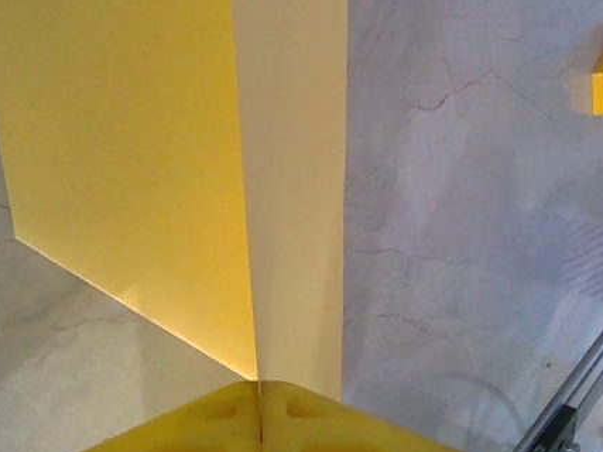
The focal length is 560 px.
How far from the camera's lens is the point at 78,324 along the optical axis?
107 mm

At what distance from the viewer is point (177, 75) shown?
0.246ft

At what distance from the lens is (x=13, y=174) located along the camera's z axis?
0.089m

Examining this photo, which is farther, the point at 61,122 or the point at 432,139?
the point at 432,139

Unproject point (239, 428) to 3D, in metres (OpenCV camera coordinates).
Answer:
(-0.008, 0.027, 0.074)

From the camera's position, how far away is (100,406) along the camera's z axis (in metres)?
0.116

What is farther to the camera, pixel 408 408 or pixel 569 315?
pixel 569 315

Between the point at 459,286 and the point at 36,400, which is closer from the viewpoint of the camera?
the point at 36,400

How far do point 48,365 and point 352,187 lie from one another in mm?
101

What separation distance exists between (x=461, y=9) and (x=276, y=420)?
17.7 centimetres

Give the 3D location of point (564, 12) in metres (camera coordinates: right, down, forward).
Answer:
(0.136, -0.111, 0.293)

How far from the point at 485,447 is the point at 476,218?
0.159 m

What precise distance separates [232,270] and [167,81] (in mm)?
29

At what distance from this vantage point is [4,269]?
0.093 m

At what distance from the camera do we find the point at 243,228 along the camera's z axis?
8.1 cm

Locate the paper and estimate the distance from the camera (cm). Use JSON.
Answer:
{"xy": [116, 74], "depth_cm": 7.7}

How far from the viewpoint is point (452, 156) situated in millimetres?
223

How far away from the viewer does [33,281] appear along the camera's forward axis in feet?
0.321
